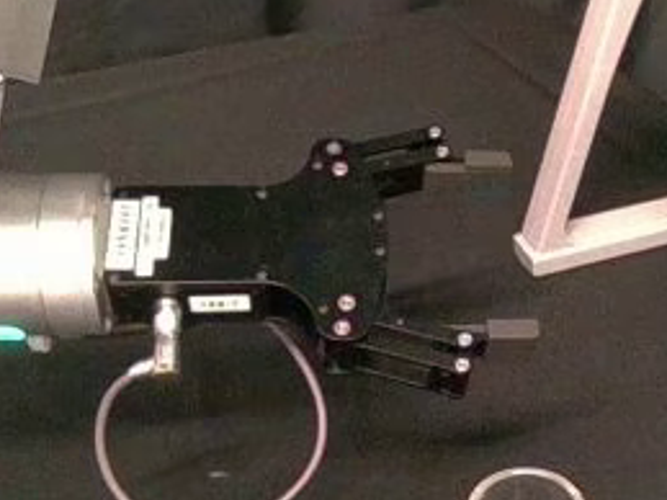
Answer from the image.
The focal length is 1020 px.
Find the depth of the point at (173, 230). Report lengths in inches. Estimated at 14.2 in.
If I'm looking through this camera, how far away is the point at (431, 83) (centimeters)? The point at (431, 83) sits about 70.6 cm away.
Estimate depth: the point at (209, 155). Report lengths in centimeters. I'd estimate 64.8 cm.
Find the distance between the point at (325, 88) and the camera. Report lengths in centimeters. It's 71.2 cm away.
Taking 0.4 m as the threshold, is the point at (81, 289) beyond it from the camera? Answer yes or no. No.
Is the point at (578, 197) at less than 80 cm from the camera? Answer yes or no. Yes.
